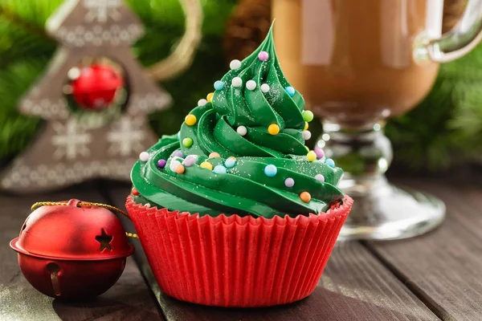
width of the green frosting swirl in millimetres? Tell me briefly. Best guess: 57 mm.
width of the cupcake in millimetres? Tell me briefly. Best guess: 69 mm.
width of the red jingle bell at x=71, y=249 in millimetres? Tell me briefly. Best guess: 37 mm.
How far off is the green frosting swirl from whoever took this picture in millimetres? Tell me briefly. Roughly 332 mm.
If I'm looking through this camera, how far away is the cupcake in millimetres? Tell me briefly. 322 mm or so.
